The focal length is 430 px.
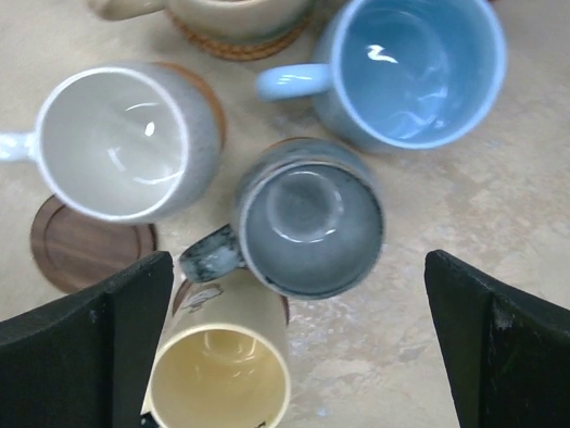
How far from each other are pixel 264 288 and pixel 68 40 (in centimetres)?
21.9

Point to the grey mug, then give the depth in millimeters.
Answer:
[311,218], 313 millimeters

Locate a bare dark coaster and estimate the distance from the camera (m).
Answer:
(83,246), 0.318 m

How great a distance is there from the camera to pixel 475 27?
229mm

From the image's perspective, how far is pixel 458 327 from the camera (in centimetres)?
11.7

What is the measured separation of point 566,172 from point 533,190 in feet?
0.10

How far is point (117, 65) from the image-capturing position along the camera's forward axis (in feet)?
0.71

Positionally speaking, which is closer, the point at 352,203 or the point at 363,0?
the point at 363,0

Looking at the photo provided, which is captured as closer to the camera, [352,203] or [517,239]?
[352,203]

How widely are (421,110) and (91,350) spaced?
0.880ft

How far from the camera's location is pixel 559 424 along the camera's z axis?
7.1 centimetres

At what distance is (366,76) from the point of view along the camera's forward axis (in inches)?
11.72

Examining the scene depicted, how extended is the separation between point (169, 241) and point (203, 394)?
0.371 feet

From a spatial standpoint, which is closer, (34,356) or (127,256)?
(34,356)

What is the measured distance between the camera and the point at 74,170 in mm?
246

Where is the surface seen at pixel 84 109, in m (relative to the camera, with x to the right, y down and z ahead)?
(-0.116, -0.060, 0.249)

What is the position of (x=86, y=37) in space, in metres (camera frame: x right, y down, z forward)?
(-0.136, -0.121, 0.296)

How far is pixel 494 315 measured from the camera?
9.5 centimetres

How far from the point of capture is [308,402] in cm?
35.9
